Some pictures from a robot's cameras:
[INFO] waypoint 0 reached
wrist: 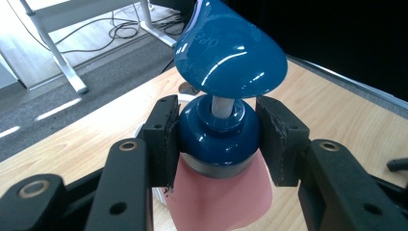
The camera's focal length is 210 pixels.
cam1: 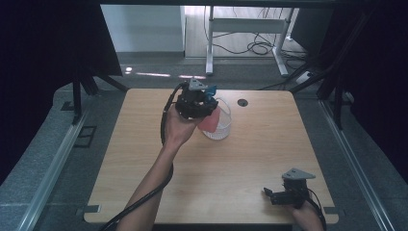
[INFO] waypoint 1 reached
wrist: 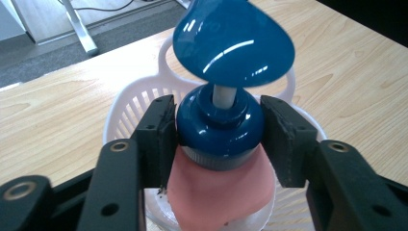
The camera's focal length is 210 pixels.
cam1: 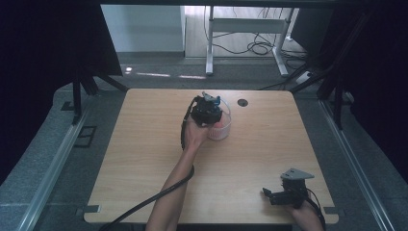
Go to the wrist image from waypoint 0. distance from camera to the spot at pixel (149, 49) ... 1.68 m
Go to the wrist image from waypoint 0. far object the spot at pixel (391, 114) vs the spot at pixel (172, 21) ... the spot at pixel (172, 21)
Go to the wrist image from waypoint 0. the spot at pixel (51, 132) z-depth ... 1.18 m
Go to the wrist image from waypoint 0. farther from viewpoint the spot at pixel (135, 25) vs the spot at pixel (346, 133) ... the spot at pixel (135, 25)
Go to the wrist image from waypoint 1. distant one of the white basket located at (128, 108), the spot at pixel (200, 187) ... the white basket located at (128, 108)
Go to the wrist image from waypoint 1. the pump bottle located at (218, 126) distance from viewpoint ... 0.07 m
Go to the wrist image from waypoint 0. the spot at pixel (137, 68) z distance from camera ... 1.53 m
